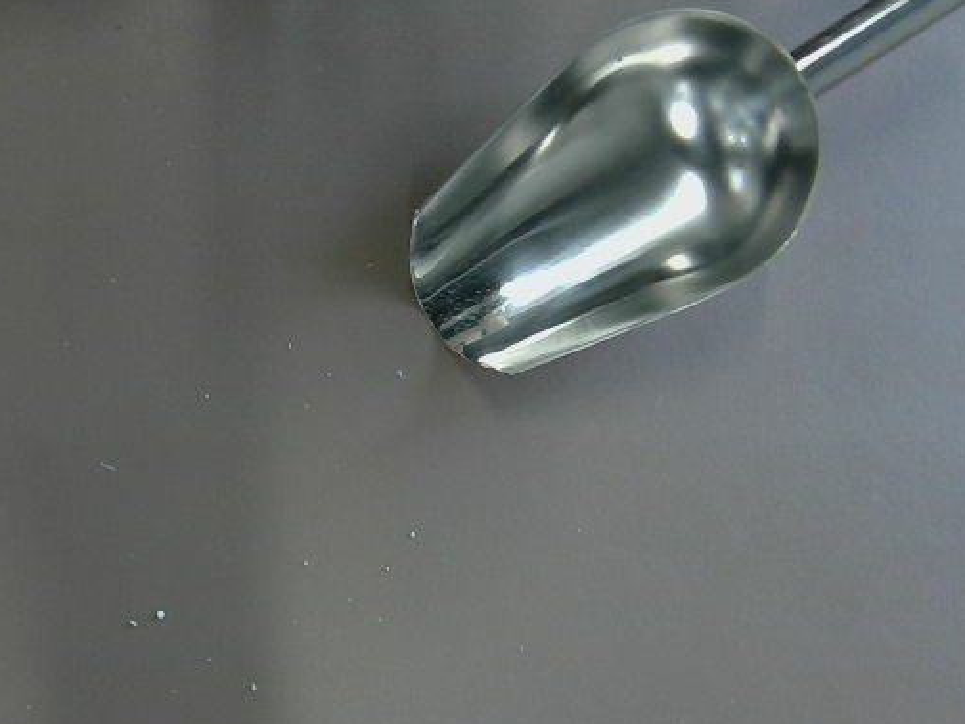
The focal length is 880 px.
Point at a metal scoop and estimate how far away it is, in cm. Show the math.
Position in the image: (651, 175)
Edges: (607, 37), (786, 239)
Size in pixels = √((786 - 607)² + (239 - 37)²) = 270 px
Real size ≈ 9.4 cm
Depth = focal length × real size / size in pixels = 880 × 9.4 / 270 = 30.6 cm
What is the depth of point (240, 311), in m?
0.343
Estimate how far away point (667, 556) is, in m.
0.348
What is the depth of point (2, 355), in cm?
34.1
